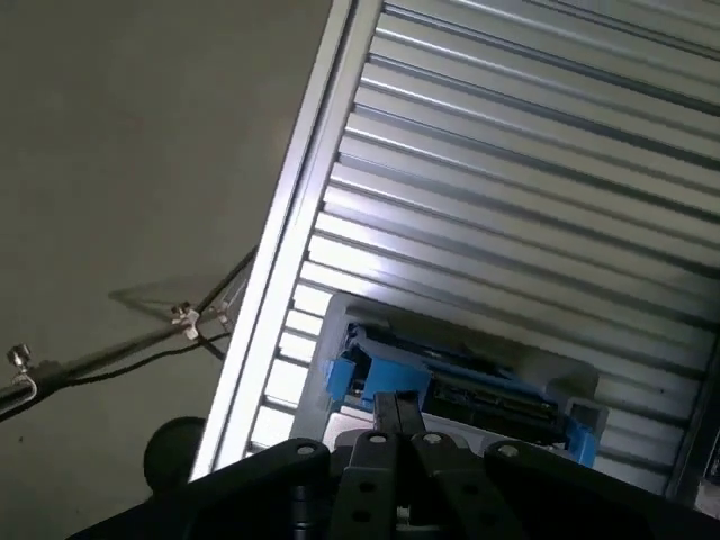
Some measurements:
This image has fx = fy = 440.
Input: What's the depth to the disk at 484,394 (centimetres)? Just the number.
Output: 19.3
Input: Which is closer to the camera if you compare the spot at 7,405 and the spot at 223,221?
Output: spot at 7,405
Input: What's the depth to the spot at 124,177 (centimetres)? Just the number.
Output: 116.3
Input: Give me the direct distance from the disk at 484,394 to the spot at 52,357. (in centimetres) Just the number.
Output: 133.8
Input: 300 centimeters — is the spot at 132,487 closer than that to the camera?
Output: yes
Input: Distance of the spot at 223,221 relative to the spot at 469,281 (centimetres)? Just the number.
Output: 94.8
